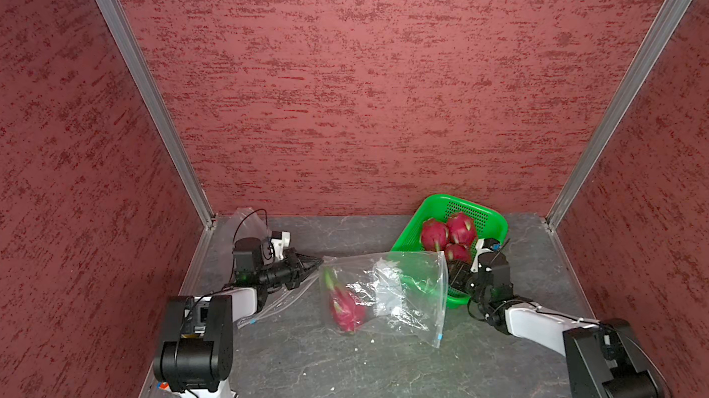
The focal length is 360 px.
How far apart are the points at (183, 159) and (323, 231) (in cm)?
46.5
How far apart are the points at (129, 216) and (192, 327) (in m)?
0.456
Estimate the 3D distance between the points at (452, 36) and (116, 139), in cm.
79.4
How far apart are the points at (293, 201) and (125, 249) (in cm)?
51.6
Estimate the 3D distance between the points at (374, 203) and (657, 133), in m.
0.759
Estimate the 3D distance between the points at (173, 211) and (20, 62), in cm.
51.3
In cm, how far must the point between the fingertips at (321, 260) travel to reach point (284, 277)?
11.7
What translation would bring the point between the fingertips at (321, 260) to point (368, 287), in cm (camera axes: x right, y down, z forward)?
12.0, 6.2, -6.5
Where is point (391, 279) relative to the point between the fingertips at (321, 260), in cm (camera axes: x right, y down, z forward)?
17.5, 4.2, -8.2
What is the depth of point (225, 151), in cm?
106.6
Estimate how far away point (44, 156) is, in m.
0.629
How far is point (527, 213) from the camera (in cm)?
125.5
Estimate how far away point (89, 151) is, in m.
0.735
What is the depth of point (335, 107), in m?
0.953
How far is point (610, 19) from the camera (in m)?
0.802
